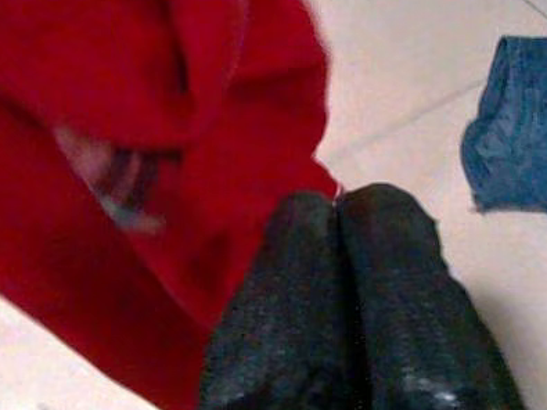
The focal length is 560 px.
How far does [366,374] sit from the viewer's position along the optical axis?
64mm

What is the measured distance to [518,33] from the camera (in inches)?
32.48

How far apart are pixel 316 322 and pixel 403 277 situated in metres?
0.011

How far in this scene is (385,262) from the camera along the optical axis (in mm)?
67

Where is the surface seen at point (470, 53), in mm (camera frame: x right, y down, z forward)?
(306, -235, 836)

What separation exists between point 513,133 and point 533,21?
0.219 m

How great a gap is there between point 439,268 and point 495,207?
706 millimetres

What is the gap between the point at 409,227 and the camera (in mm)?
70

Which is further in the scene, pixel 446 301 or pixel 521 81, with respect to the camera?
pixel 521 81

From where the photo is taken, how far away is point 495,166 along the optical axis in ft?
2.400

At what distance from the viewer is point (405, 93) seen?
33.16 inches

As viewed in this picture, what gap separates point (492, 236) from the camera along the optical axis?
70.6 centimetres

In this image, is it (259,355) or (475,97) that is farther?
(475,97)

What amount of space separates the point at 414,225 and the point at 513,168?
71.5cm

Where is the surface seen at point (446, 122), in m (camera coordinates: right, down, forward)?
(0.254, -0.120, 0.798)

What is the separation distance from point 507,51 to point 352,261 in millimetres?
835

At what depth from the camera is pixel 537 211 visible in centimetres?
70.1

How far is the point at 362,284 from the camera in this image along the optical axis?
2.72 inches

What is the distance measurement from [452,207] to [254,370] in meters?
0.723

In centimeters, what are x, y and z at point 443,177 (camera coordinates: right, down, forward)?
(23.7, -3.7, 76.3)
